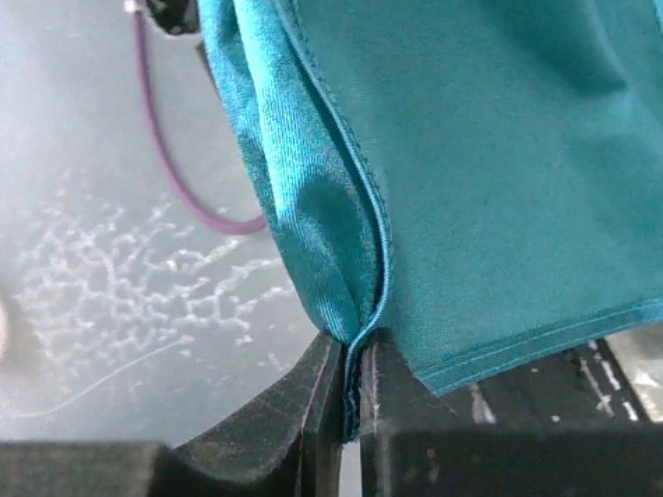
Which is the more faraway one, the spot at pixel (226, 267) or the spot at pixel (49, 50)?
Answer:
the spot at pixel (49, 50)
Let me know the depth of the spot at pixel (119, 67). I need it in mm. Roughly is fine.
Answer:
423 mm
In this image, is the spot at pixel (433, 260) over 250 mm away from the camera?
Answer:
nope
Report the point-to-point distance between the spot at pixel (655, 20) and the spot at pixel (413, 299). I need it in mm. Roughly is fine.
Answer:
187 mm
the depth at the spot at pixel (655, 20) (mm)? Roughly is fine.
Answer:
247 mm
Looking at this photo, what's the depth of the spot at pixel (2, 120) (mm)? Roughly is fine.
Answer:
488 mm
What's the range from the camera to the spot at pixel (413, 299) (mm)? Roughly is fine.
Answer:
151 mm
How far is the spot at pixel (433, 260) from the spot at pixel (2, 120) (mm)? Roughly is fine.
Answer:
447 mm
